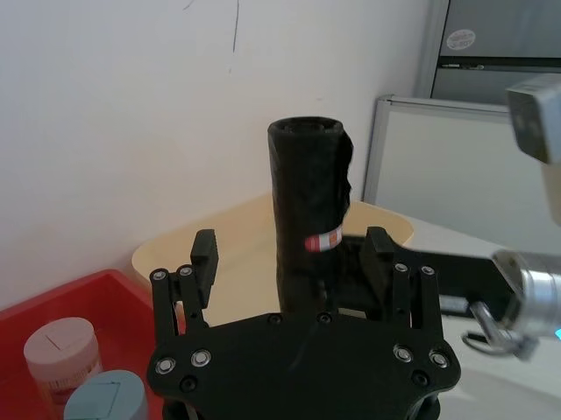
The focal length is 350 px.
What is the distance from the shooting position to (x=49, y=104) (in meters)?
0.319

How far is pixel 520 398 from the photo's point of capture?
372 mm

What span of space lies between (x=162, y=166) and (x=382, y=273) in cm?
36.0

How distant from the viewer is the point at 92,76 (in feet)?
1.102

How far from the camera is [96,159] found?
0.370 metres

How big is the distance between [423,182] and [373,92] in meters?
0.255

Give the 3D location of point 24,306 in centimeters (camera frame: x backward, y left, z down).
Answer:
(-33.3, 25.0, 9.4)

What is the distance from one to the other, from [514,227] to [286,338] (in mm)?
860

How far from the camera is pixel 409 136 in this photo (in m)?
0.849

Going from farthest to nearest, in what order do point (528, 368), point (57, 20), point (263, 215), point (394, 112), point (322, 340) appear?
point (394, 112) → point (263, 215) → point (528, 368) → point (57, 20) → point (322, 340)

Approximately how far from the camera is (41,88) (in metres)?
0.308

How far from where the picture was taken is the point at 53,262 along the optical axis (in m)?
0.356

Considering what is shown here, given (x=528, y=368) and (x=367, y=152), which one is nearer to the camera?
(x=528, y=368)

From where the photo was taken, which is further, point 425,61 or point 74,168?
point 425,61

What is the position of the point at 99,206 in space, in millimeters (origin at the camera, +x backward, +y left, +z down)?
(-385, 202, -5)

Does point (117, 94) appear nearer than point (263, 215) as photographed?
Yes

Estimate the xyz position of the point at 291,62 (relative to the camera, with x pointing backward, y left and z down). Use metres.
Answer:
(-0.543, -0.018, -0.234)

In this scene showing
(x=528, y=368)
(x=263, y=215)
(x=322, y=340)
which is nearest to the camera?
(x=322, y=340)

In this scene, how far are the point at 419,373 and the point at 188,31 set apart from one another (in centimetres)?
40.7

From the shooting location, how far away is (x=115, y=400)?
23.2 centimetres

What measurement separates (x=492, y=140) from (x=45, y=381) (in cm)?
86.8

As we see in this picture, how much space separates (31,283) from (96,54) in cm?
23.5

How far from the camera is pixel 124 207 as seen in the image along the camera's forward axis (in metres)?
0.411
